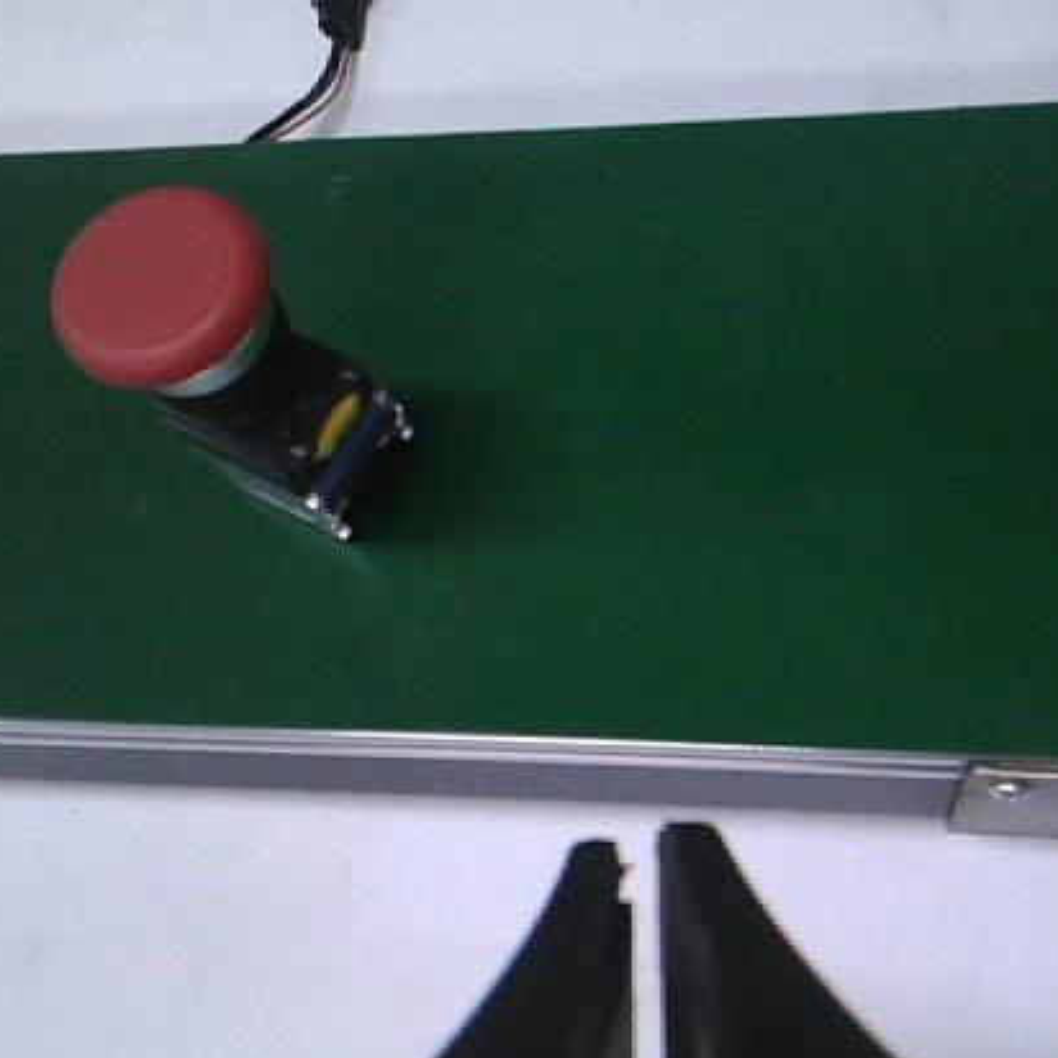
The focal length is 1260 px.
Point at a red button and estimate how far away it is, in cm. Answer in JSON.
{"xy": [163, 281], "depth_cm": 20.3}
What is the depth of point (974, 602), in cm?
24.9
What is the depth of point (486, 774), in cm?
27.9
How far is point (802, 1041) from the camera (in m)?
0.077
